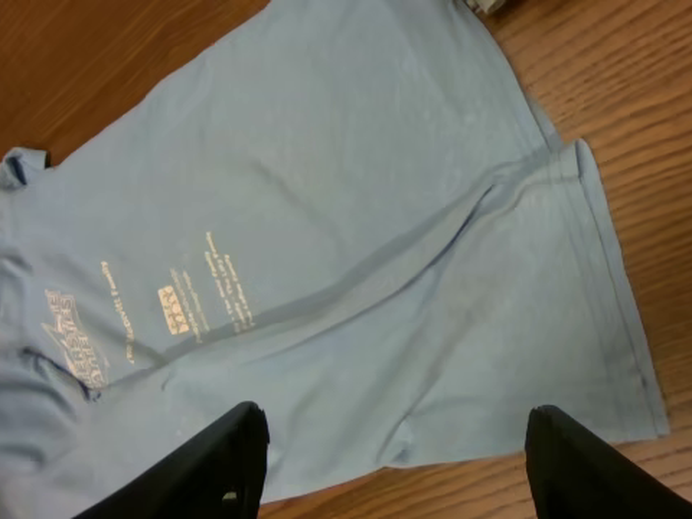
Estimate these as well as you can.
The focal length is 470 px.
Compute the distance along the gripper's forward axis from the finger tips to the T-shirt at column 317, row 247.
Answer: Approximately 23.9 centimeters.
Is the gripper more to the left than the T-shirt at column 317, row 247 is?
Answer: no
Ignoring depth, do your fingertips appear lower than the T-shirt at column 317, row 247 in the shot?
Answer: Yes.
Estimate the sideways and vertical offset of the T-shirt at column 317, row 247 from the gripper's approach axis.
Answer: 5.7 centimeters to the left and 6.3 centimeters down.
